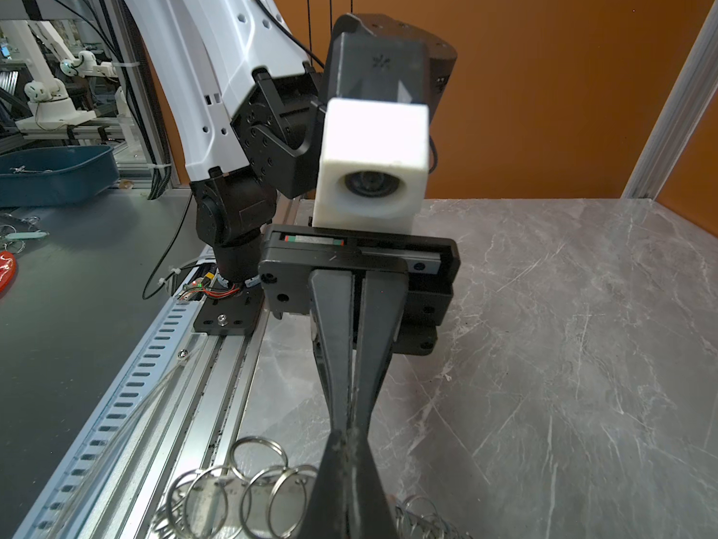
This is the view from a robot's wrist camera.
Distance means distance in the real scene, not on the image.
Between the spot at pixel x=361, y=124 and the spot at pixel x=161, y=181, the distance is 70.1 cm.
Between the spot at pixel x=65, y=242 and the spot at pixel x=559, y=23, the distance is 88.7 cm.
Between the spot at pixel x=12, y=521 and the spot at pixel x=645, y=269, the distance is 72.8 cm.
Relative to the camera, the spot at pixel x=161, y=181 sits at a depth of 64.7 cm.
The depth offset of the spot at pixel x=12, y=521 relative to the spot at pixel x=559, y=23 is -32.5 cm.
